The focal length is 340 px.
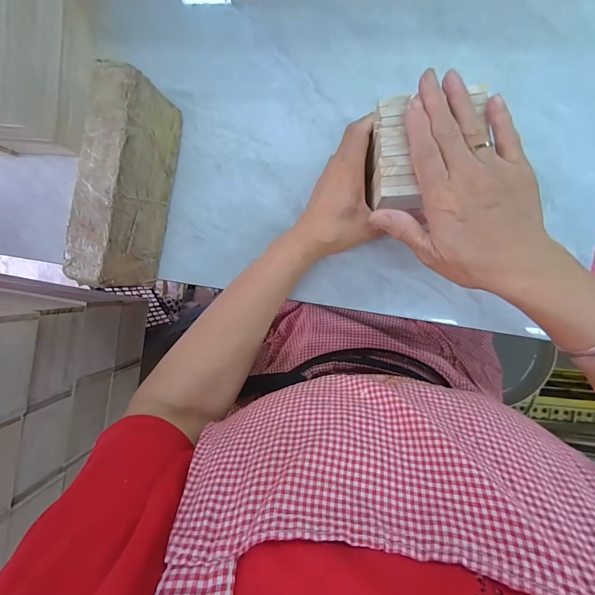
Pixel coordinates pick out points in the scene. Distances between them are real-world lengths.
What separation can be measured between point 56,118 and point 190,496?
402mm

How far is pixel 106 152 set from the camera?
0.32m

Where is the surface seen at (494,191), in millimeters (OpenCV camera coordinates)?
(148, -80, 253)

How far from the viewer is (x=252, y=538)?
156 millimetres

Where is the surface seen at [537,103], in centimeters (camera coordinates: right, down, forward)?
(26.8, -21.7, 37.7)

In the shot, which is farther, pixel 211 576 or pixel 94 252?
pixel 94 252

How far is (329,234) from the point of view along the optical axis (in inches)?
13.15

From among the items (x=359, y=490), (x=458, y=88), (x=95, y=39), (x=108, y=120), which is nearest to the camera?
(x=359, y=490)

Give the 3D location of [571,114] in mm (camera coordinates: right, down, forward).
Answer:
(301, -201, 372)

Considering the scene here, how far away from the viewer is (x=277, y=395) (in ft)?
0.83

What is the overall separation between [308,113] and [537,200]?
26.3 cm

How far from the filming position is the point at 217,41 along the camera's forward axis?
407 mm

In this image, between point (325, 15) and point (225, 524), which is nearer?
point (225, 524)

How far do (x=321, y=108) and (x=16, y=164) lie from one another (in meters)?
0.39

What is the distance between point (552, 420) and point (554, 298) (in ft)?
2.27

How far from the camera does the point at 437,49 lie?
0.38 metres

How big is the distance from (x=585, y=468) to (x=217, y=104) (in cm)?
48.1

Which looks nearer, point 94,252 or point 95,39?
point 94,252

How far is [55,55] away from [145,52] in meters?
0.10

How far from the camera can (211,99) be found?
412mm

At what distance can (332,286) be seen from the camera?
0.41 metres

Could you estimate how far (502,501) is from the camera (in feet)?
0.56

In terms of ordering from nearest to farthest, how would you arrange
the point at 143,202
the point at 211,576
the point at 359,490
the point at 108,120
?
the point at 211,576 < the point at 359,490 < the point at 108,120 < the point at 143,202
